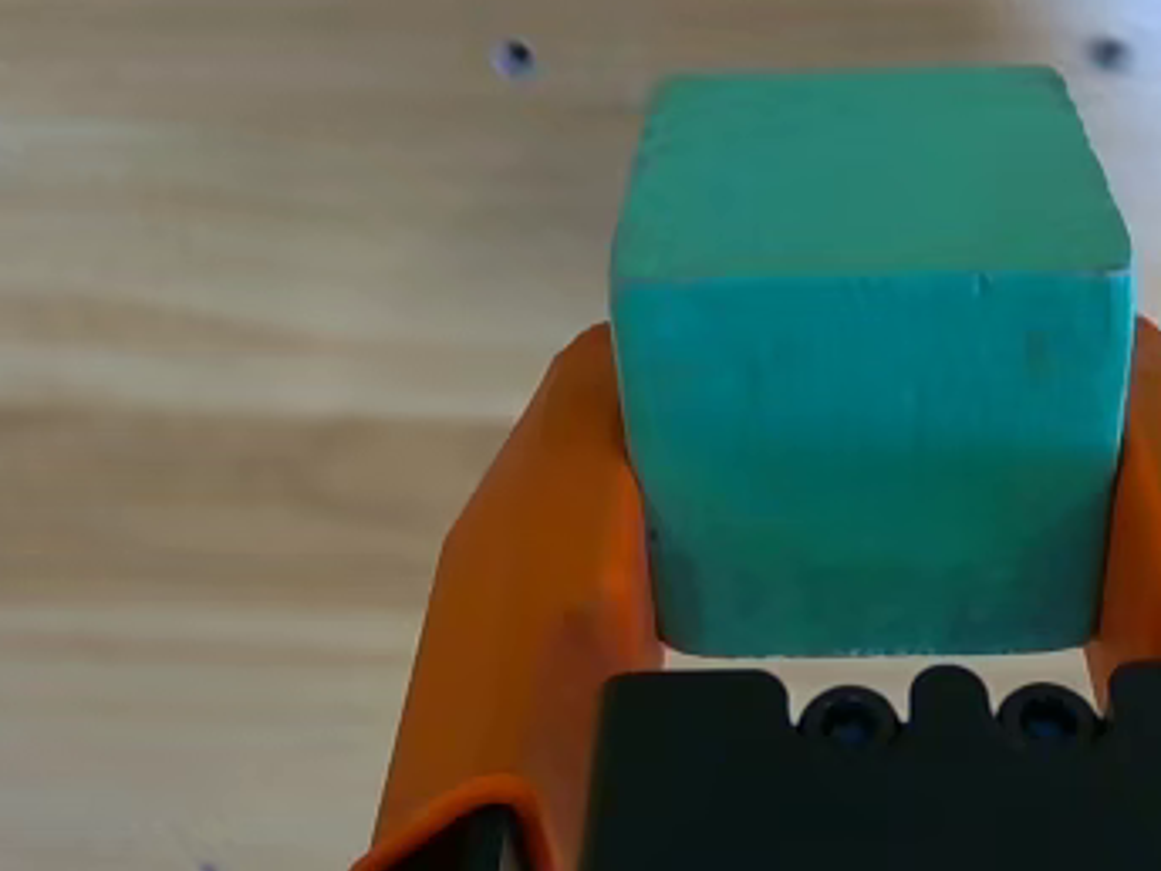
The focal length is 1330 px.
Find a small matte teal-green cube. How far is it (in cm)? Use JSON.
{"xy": [869, 349], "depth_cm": 10.5}
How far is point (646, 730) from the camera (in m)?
0.076
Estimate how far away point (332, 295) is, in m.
0.171
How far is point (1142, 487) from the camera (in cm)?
10.8
